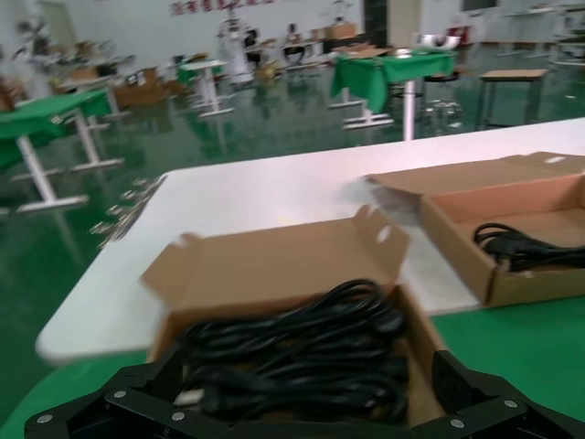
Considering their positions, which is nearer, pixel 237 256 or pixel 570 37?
pixel 237 256

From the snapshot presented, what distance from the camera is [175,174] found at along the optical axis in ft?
2.858

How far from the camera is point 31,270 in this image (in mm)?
1973

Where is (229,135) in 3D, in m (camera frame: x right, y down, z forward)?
(-0.657, -0.888, 3.918)

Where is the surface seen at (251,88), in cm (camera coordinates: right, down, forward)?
(-65.0, -218.9, 608.2)

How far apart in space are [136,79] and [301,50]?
8.343 ft

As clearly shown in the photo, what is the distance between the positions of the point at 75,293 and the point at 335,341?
368 mm

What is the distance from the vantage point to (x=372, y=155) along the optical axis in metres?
0.818

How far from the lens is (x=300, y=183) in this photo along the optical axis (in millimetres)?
726

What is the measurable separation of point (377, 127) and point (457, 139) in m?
2.844

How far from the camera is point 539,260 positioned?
0.408 metres

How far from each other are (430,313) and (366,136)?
311.6 cm

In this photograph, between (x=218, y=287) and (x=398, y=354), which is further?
(x=218, y=287)

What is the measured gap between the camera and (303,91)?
5.642 m

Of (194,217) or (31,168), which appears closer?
(194,217)

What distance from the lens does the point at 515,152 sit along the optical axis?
73.6 centimetres

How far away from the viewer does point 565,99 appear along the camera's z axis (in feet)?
11.367
